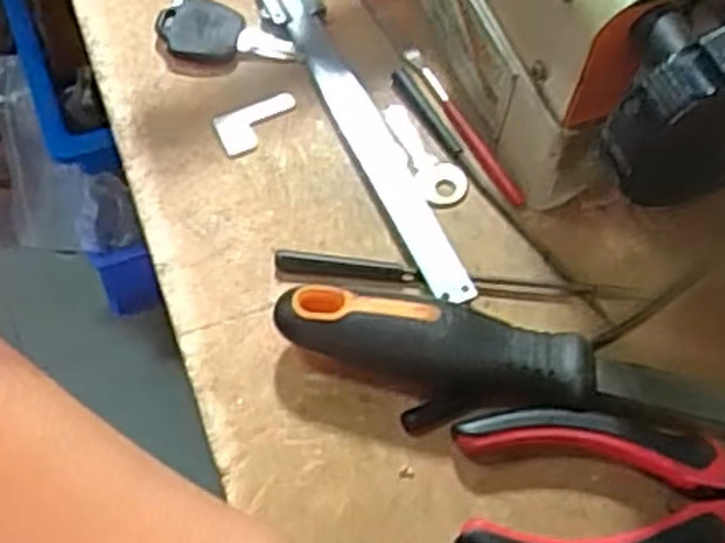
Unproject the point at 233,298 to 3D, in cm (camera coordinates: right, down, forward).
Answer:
(-4.7, 1.0, 33.7)

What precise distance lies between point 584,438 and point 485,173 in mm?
116

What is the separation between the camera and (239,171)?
1.197 ft

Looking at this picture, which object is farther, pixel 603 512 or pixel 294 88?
pixel 294 88

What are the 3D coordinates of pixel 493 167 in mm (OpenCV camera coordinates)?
(52, -42, 367)

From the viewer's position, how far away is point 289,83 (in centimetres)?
38.6

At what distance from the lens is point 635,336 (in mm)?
340

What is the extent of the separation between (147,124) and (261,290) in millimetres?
92

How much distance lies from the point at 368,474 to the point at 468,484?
3.4cm

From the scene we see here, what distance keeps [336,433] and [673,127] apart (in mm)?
149

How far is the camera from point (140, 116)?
14.88 inches

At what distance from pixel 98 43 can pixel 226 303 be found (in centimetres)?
14.0

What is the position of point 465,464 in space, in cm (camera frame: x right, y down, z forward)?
(3.5, 6.5, 31.2)

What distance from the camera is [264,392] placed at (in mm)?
321

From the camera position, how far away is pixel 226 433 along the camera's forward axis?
0.314 metres

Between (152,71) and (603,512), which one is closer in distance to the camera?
(603,512)

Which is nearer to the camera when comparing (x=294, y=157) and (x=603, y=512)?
(x=603, y=512)

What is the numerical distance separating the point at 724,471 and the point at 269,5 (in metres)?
0.261

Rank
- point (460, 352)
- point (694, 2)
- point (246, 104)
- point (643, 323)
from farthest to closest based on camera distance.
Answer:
point (246, 104)
point (643, 323)
point (460, 352)
point (694, 2)

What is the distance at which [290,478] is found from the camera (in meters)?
0.307

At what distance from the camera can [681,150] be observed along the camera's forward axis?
254mm

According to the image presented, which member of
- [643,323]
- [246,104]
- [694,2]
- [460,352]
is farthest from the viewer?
[246,104]

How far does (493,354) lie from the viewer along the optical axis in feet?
1.002
